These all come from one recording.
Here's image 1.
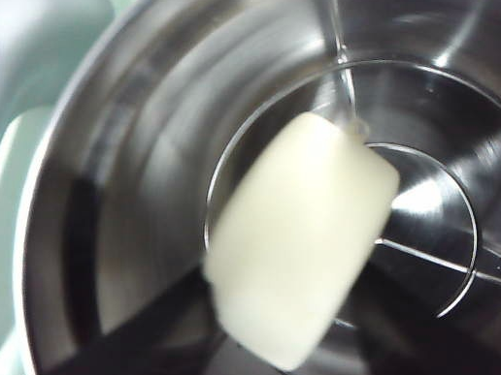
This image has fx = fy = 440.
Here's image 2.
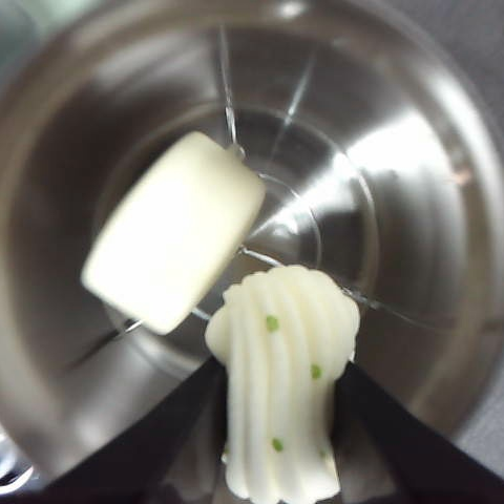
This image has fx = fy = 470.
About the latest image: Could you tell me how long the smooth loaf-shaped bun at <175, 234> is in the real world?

Approximately 62 mm.

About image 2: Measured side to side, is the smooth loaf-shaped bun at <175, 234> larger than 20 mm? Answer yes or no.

Yes.

